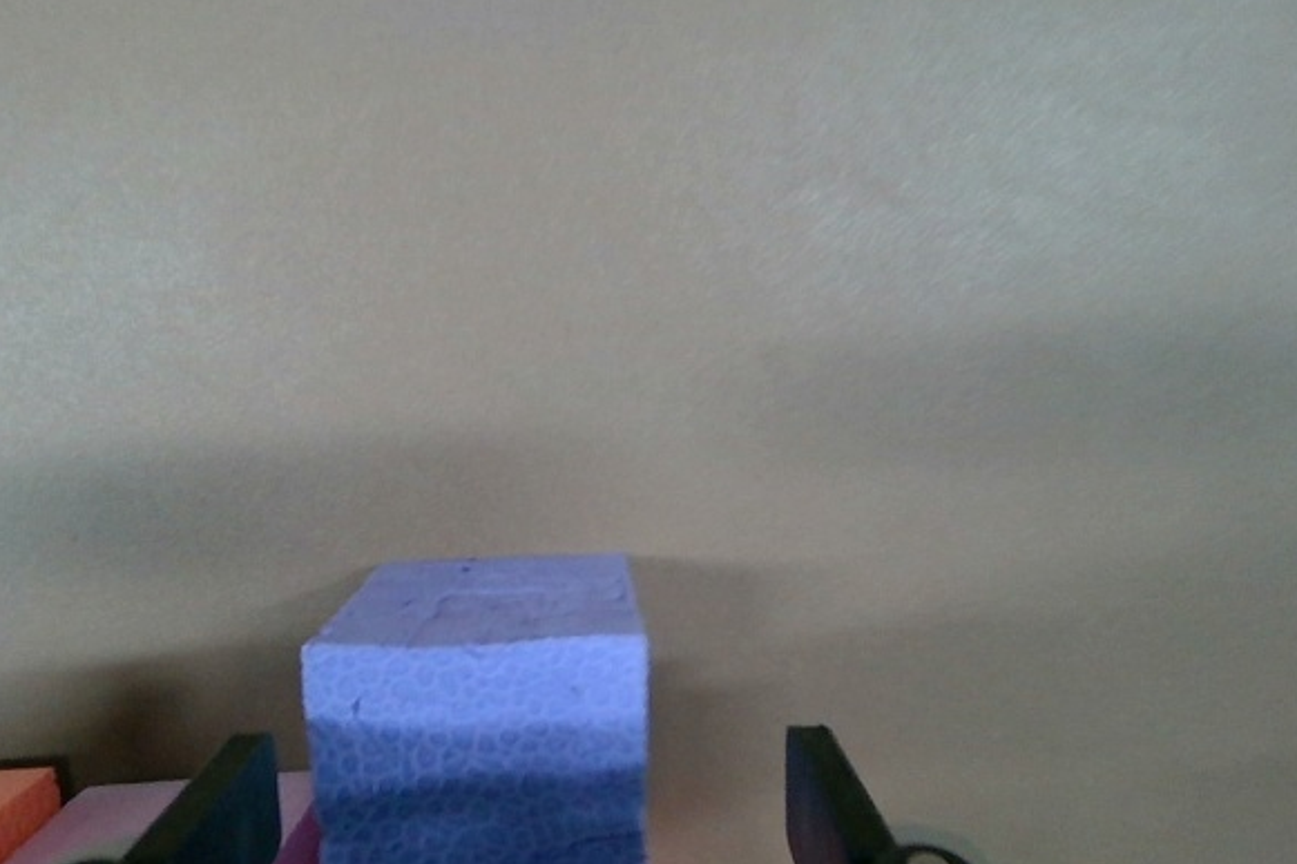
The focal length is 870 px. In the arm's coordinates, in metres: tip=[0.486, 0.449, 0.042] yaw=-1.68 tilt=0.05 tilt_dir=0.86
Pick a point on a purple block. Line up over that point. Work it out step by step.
Purple block: at (478, 744)
Spot straight below the gripper: (535, 739)
Error right in the picture ≈ -0.008 m
Error up in the picture ≈ 0.008 m
Picture right, in the arm's axes = (cos(yaw), sin(yaw)) = (cos(-1.68), sin(-1.68)) = (-0.109, -0.994)
Picture up, in the arm's axes = (-sin(yaw), cos(yaw)) = (0.994, -0.109)
Move = error right × picture right + error up × picture up = -0.008 × (-0.109, -0.994) + 0.008 × (0.994, -0.109) = (0.009, 0.007) m
Goal = tip + move = (0.486, 0.449) + (0.009, 0.007) = (0.495, 0.456) m
Length of the move = √(0.009² + 0.007²) = 0.011 m
Already lined up (within 0.02 m)? 0.011 < 0.02, so yes
